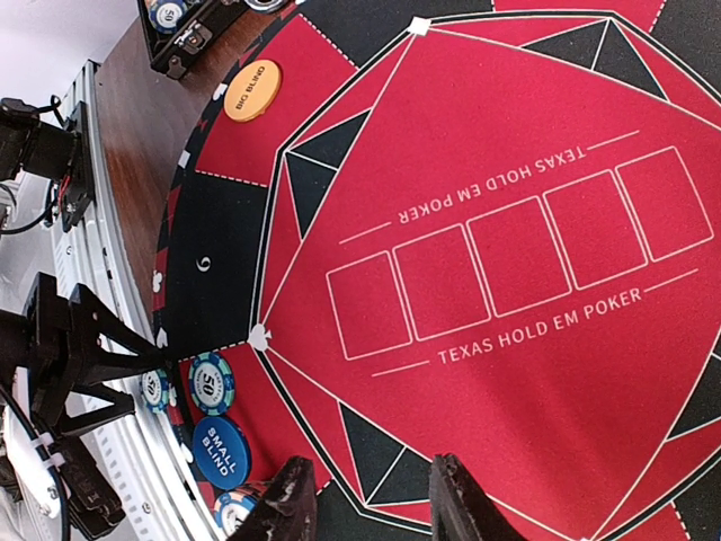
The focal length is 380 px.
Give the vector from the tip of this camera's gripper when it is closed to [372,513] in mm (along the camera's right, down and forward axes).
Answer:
(2, 70, 74)

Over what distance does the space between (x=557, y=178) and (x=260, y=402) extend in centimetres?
19.2

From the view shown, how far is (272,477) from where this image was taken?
19.3 cm

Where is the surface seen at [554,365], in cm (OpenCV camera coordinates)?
(8.0, 4.1, 14.4)

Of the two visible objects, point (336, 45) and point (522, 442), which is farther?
point (336, 45)

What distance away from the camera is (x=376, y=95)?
0.198 metres

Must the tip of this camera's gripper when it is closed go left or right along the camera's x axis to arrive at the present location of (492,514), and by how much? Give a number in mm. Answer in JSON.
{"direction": "right", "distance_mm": 23}

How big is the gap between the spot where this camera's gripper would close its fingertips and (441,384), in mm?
78

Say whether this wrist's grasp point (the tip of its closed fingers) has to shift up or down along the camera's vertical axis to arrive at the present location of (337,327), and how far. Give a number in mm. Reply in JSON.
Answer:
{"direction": "up", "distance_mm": 25}

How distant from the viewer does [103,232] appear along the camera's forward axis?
308 mm

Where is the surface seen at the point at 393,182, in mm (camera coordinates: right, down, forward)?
(14, -42, 187)

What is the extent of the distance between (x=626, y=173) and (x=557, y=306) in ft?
0.226

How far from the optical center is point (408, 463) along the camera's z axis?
0.536ft

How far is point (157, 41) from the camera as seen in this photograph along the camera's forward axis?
0.282 m

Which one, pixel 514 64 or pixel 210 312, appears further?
pixel 210 312

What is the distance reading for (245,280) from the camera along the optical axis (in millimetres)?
217

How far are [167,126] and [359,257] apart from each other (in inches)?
8.88

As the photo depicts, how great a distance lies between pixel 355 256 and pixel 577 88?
0.140 metres

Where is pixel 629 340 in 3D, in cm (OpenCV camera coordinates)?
(11.0, 3.1, 13.2)

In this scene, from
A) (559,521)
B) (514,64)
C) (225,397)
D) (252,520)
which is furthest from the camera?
(225,397)

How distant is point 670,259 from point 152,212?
1.107 ft

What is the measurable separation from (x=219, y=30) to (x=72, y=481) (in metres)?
0.339

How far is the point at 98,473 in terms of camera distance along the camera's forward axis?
0.143 meters

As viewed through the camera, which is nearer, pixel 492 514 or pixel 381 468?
pixel 492 514

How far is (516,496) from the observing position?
141mm

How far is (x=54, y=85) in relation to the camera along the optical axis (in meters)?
0.433

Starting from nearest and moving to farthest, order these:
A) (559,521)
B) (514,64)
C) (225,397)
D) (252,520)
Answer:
(252,520), (559,521), (514,64), (225,397)
